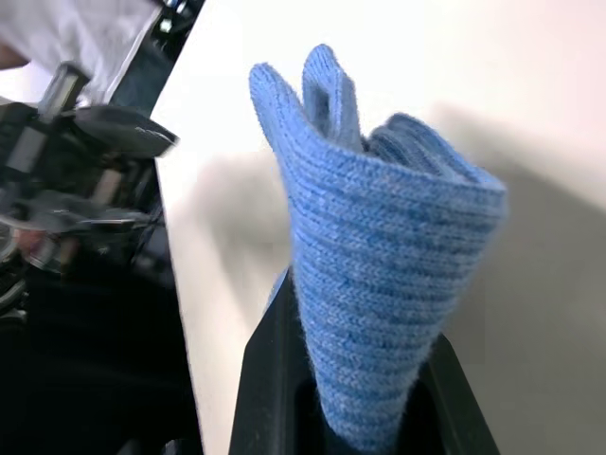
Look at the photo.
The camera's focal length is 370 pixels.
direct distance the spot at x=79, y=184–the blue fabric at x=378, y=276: 19.1 cm
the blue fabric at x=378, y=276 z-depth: 5.0 cm
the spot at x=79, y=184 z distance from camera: 19.0 cm
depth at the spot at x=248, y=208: 24.1 cm
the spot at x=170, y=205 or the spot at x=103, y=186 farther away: the spot at x=170, y=205
